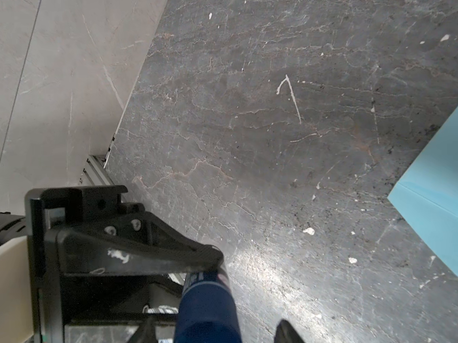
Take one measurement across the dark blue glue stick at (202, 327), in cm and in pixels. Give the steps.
True span ~ 2.3 cm
Opposite edges: (174, 333), (237, 321)
Span in the image = sqrt((237 - 174)**2 + (333 - 321)**2) = 64 px
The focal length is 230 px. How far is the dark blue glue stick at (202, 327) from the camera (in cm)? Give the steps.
Depth = focal length * true span / span in the image = 230 * 2.3 / 64 = 8.3 cm
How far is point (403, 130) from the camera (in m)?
0.234
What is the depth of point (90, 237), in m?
0.117
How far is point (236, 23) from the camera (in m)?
0.372
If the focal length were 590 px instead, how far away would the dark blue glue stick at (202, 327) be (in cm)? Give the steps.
Depth = focal length * true span / span in the image = 590 * 2.3 / 64 = 21.2 cm
